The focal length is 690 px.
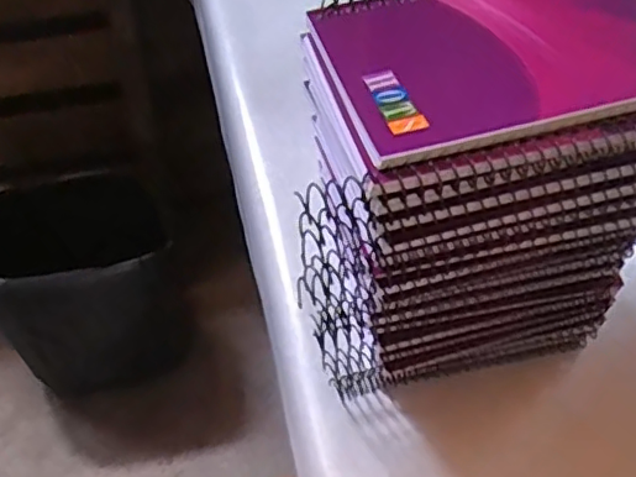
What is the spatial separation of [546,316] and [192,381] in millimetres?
908

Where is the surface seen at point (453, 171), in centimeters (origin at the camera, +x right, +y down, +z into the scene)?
(4.5, -2.2, 23.1)

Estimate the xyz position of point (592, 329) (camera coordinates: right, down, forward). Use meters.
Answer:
(0.150, 0.050, 0.387)

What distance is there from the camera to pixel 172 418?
3.839 feet

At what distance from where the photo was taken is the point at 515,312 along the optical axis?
1.136 feet

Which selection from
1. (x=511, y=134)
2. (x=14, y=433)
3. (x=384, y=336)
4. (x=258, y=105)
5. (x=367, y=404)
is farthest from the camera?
(x=14, y=433)

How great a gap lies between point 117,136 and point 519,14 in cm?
106.6

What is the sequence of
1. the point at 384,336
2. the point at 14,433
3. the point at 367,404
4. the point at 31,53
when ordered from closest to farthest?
the point at 384,336 → the point at 367,404 → the point at 31,53 → the point at 14,433

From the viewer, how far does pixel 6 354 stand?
115.4 cm

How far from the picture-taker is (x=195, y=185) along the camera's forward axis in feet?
3.667

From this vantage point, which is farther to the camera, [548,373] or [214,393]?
[214,393]

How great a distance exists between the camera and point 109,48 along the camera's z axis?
110.9 centimetres

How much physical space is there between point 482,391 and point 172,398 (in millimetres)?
878

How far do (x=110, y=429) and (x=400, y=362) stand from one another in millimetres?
945

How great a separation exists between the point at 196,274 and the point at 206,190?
14.1 centimetres

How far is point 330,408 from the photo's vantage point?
0.372 meters

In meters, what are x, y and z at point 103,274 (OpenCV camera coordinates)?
(-0.308, 0.052, 0.972)

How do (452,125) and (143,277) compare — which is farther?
(143,277)

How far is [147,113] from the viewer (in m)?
1.232

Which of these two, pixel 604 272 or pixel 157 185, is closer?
pixel 604 272

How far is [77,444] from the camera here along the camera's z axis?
1166mm

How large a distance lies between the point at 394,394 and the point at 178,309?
0.817 metres

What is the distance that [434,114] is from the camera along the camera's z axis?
0.236 m
